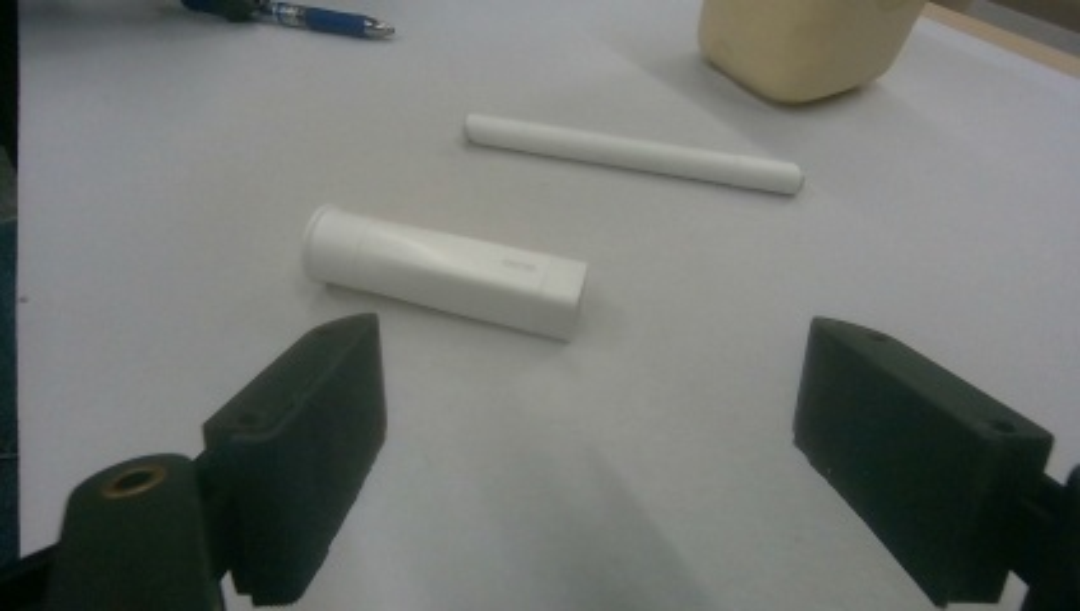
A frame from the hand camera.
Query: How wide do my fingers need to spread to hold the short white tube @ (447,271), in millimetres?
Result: ~25 millimetres
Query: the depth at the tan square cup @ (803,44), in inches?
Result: ~10 inches
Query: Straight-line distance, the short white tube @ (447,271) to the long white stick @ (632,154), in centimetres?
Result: ~11 centimetres
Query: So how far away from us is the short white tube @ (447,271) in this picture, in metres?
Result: ~0.17 metres
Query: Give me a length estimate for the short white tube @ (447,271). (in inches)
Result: ~4 inches
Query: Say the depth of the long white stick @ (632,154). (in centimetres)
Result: ~24 centimetres
